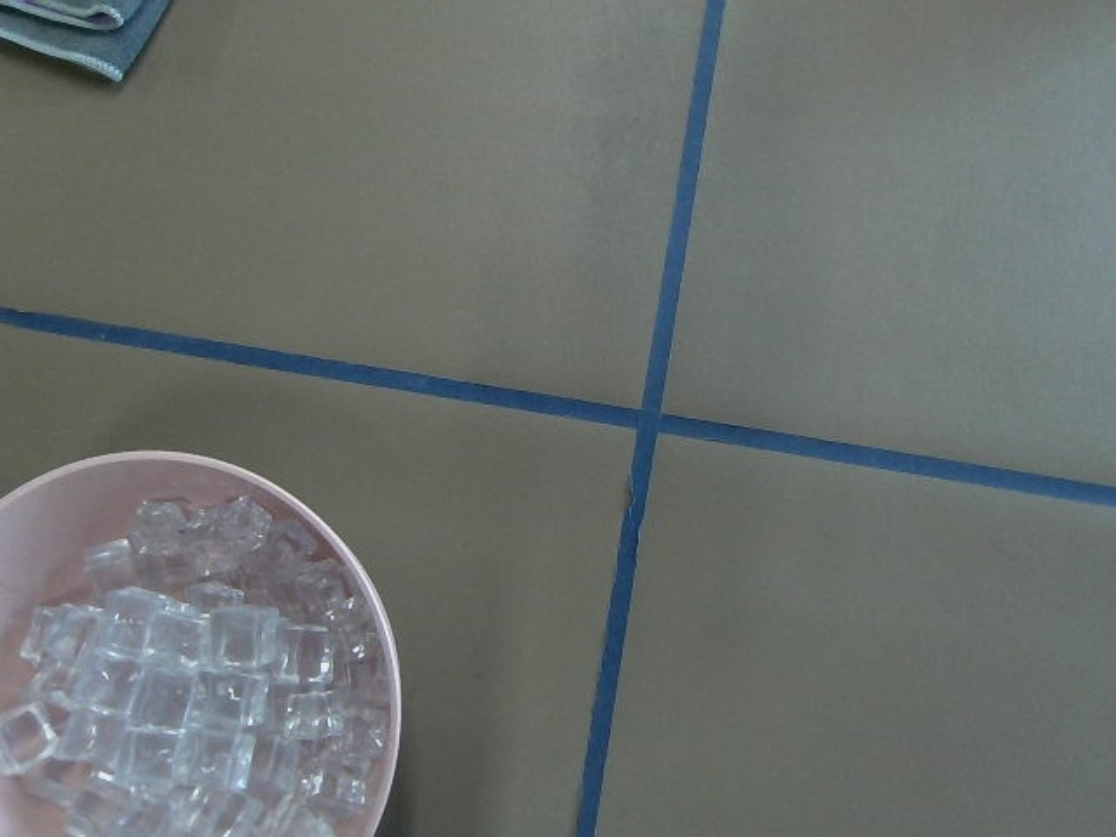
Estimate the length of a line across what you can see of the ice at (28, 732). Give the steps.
Actual size ≈ 2.7 cm
Opposite edges: (28, 705), (28, 769)
Apparent size = 769 - 705 = 64 px
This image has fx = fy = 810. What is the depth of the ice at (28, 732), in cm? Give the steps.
Depth = focal length × actual size / apparent size = 810 × 2.7 / 64 = 34.2 cm
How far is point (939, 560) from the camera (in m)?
0.40
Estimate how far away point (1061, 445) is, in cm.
41.1
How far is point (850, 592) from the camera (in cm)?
40.2
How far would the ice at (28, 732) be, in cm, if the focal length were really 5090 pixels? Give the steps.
Depth = focal length × actual size / apparent size = 5090 × 2.7 / 64 = 214.7 cm
